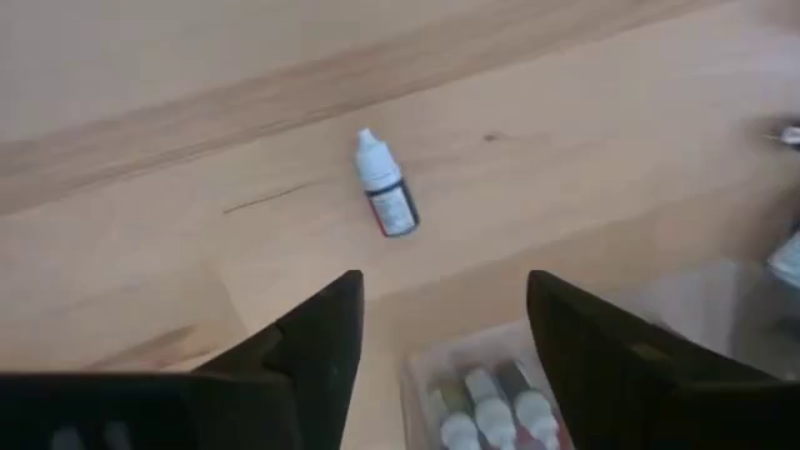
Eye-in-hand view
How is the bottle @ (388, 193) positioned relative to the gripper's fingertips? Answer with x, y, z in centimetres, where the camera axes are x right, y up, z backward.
-1.5, 3.2, -6.4
